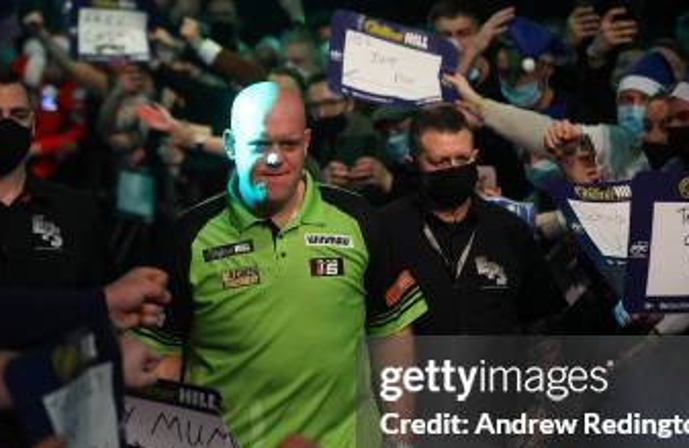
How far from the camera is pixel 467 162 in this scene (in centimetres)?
636

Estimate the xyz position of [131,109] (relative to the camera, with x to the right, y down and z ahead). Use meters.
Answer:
(-1.64, -0.89, 13.18)

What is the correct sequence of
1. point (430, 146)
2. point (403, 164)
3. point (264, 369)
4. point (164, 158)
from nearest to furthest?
point (264, 369)
point (430, 146)
point (403, 164)
point (164, 158)

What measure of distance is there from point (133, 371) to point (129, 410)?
1551 millimetres

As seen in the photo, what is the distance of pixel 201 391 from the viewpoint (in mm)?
5029

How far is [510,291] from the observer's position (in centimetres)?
636

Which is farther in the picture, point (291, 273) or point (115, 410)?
point (291, 273)

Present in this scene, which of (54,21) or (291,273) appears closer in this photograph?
(291,273)

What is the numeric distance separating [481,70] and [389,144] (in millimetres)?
680

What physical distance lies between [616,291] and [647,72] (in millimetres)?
1955

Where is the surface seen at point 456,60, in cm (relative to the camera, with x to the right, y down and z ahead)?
(52, -76, 803)

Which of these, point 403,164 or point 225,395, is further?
point 403,164

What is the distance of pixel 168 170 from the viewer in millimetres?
14193

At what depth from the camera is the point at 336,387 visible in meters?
5.49

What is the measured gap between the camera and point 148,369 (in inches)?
147

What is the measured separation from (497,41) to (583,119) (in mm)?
912

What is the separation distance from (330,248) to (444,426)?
3.52 feet

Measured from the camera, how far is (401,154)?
845 centimetres

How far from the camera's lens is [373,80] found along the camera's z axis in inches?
316

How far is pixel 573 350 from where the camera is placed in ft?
21.8

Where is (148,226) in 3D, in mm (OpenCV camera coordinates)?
(-1645, 16, 14274)

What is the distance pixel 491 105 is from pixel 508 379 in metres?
1.57

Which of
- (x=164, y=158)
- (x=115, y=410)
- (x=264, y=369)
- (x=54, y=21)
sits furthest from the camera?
(x=54, y=21)
